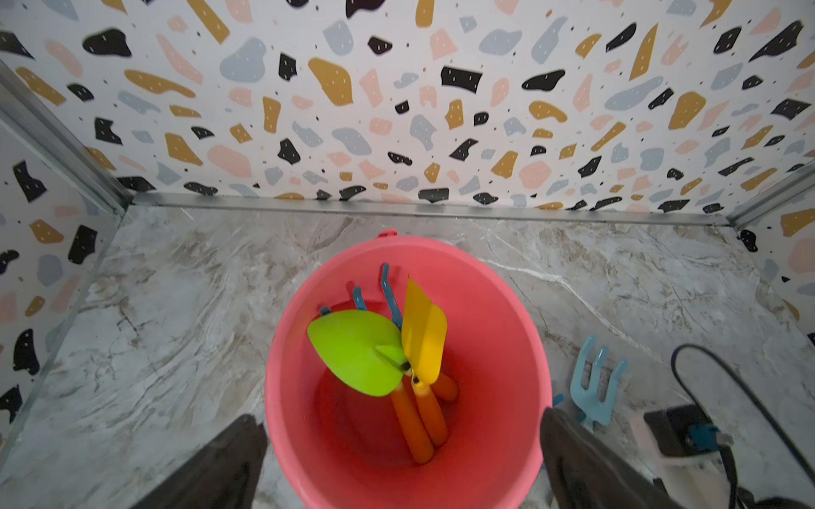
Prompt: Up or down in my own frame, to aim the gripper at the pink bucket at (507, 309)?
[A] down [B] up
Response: [A]

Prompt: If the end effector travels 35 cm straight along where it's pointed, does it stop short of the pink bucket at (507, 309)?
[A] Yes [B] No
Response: [B]

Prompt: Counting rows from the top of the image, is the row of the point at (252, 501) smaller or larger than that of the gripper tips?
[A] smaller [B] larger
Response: [B]

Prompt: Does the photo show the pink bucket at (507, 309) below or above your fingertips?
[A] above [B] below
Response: [A]

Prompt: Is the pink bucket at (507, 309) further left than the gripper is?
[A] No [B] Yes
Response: [A]

